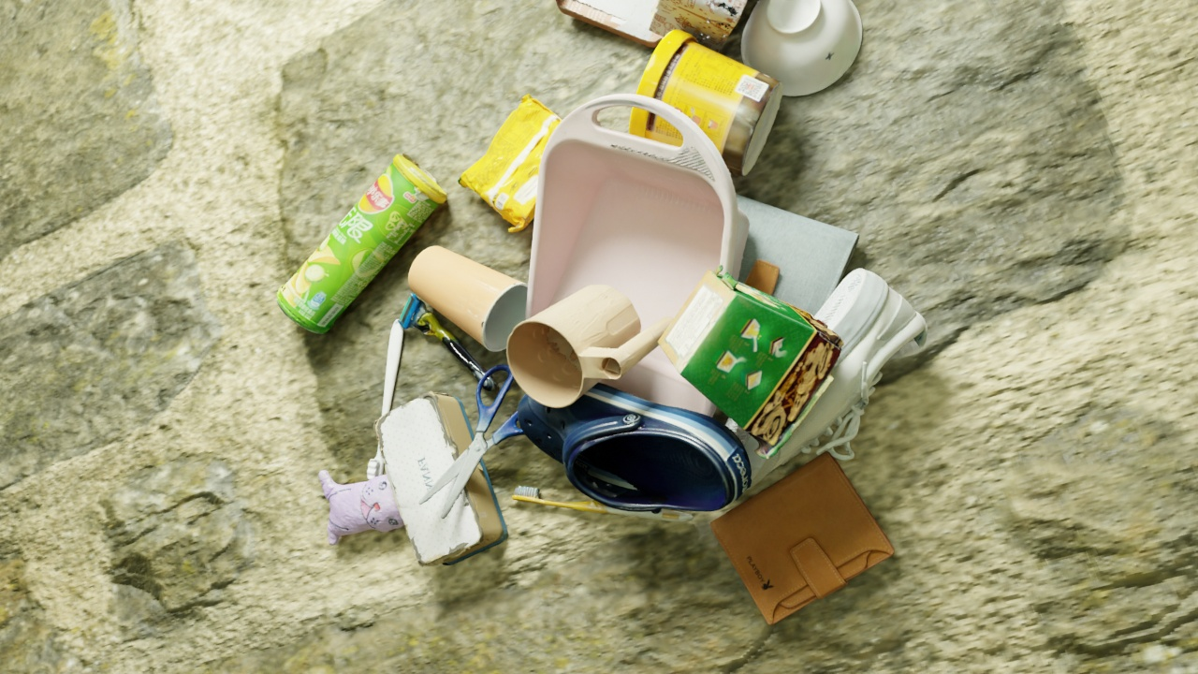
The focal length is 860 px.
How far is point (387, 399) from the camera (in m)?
0.942
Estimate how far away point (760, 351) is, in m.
0.659
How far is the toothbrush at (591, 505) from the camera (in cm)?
85.1
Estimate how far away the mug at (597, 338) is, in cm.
77.3
